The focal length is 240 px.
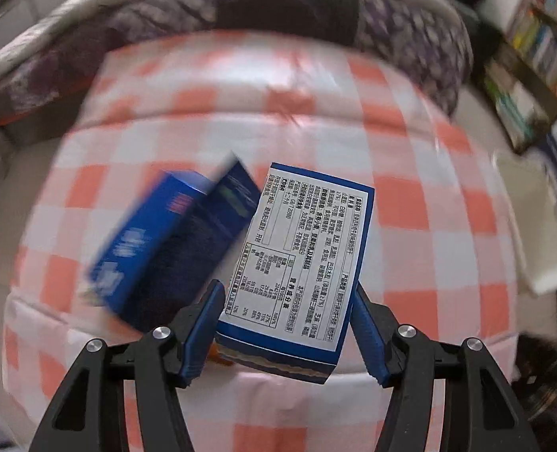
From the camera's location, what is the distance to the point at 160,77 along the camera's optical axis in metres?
0.271

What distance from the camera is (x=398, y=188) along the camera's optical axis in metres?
0.213

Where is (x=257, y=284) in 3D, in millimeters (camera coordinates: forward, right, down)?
(107, -9, 26)

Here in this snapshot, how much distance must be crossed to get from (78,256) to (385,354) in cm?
25.8

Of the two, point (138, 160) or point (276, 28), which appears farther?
point (276, 28)

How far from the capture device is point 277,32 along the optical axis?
0.333m

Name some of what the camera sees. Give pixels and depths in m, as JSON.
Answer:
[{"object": "white printed label", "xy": [309, 247], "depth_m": 0.111}, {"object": "orange-and-white checked tablecloth", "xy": [409, 152], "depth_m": 0.230}]

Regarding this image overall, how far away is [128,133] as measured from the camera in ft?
0.774

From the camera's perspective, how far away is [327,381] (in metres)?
0.149

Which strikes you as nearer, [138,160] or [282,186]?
[282,186]

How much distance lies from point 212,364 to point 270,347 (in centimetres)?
8.8

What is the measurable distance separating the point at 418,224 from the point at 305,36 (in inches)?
14.45

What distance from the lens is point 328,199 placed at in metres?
0.119

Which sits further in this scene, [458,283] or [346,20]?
[346,20]

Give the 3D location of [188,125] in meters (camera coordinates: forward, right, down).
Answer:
(0.237, -0.098, -0.108)

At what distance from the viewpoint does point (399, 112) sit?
0.831 ft

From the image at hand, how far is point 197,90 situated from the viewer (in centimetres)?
25.5

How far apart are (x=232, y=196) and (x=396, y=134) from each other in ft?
0.649
